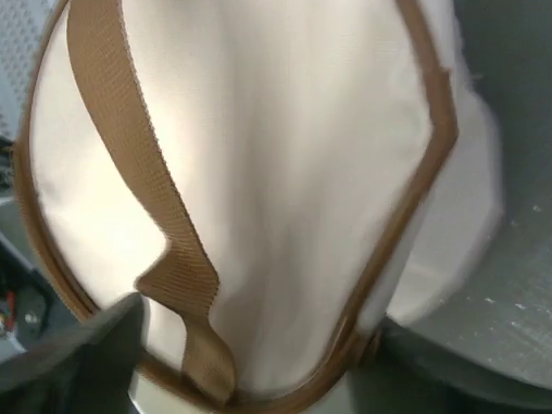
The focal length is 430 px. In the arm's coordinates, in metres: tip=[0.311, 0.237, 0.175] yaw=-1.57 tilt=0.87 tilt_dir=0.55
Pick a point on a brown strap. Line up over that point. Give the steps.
Brown strap: at (182, 280)
Going straight down, the gripper lands at: (372, 241)
Gap right in the image ≈ 0.000 m
Gap up in the image ≈ 0.014 m (measured parallel to the ground, though from here the point appears below the landing spot)
Image right, in the arm's axes = (cos(yaw), sin(yaw)) = (cos(-1.57), sin(-1.57)) = (0.001, -1.000)
Image up, in the arm's axes = (-sin(yaw), cos(yaw)) = (1.000, 0.001)
Move = gap right * image right + gap up * image up = 0.000 * (0.001, -1.000) + 0.014 * (1.000, 0.001) = (0.014, 0.000) m
Target = tip + move = (0.311, 0.237) + (0.014, 0.000) = (0.325, 0.237) m
Distance to move = sqrt(0.014^2 + 0.000^2) = 0.014 m
Lined up already (within 0.02 m)? 0.014 < 0.02, so yes
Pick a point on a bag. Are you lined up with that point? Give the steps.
Bag: at (235, 147)
Going straight down, the gripper lands at: (372, 241)
Gap right in the image ≈ 0.012 m (measured parallel to the ground, though from here the point appears left of the landing spot)
Gap up in the image ≈ 0.051 m
Image right, in the arm's axes = (cos(yaw), sin(yaw)) = (cos(-1.57), sin(-1.57)) = (0.001, -1.000)
Image up, in the arm's axes = (-sin(yaw), cos(yaw)) = (1.000, 0.001)
Move = gap right * image right + gap up * image up = 0.012 * (0.001, -1.000) + 0.051 * (1.000, 0.001) = (0.051, -0.012) m
Target = tip + move = (0.311, 0.237) + (0.051, -0.012) = (0.362, 0.225) m
Distance to move = sqrt(0.051^2 + (-0.012)^2) = 0.052 m
Lined up (within 0.02 m)? 0.052 >= 0.02, so no
